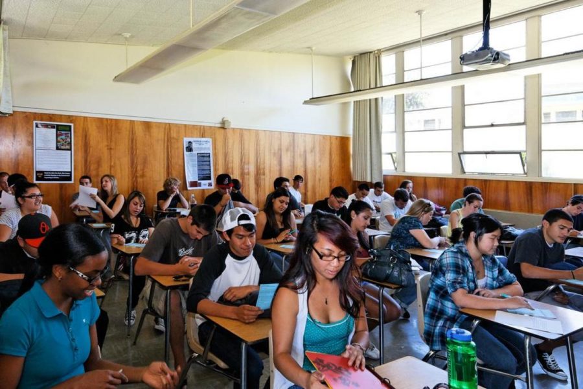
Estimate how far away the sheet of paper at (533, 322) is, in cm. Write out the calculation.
Edge pixels: (495, 317), (562, 327)
Actual size ≈ 37.2 cm
Size in pixels = √((562 - 495)² + (327 - 317)²) = 68 px
Focal length ≈ 450 px
Distance from the camera = focal length · actual size / size in pixels = 450 · 37.2 / 68 = 246.2 cm
